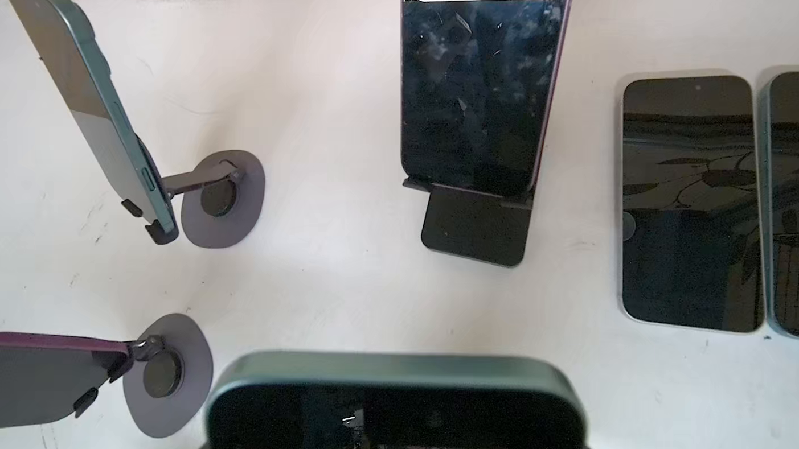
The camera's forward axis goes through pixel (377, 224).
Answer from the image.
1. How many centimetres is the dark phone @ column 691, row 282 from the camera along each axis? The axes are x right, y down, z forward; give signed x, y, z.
[17.1, 3.4, 22.3]
